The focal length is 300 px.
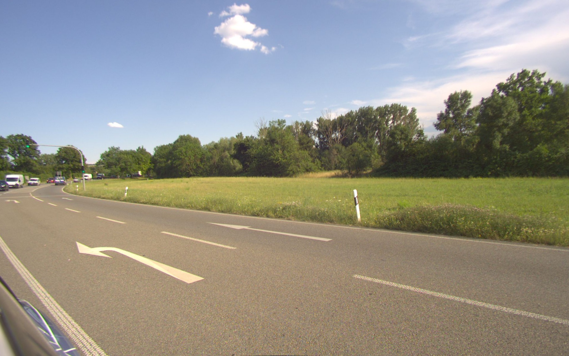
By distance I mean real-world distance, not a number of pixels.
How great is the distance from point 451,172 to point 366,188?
21.4 meters

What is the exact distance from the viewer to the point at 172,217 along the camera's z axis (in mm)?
11903

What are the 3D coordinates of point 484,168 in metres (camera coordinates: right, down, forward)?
(24.32, -0.92, 35.21)

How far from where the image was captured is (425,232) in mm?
7506

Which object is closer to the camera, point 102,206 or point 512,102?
point 102,206

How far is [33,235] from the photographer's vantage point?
836cm

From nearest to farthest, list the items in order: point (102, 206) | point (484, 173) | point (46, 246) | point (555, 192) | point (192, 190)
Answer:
1. point (46, 246)
2. point (555, 192)
3. point (102, 206)
4. point (192, 190)
5. point (484, 173)

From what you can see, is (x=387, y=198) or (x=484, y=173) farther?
(x=484, y=173)

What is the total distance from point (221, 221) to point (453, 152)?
3660 centimetres

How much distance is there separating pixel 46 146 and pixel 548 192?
44.0 m

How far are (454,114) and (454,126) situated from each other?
458cm

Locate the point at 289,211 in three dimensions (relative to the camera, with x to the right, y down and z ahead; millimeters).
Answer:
(339, 1219, 10847)

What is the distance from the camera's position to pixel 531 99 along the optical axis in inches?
1640

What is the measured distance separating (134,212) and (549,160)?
3824 cm

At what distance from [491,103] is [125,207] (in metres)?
39.1

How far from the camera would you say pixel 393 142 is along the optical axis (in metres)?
43.6

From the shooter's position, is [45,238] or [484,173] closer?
[45,238]

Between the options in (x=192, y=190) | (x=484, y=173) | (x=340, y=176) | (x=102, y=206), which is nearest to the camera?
(x=102, y=206)

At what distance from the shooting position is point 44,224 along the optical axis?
10.6 meters

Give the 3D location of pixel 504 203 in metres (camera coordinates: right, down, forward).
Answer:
(8.34, 0.95, 10.97)

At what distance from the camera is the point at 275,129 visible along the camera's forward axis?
66.9 meters

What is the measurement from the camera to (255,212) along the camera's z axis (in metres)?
12.0

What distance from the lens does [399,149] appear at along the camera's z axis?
42910 mm
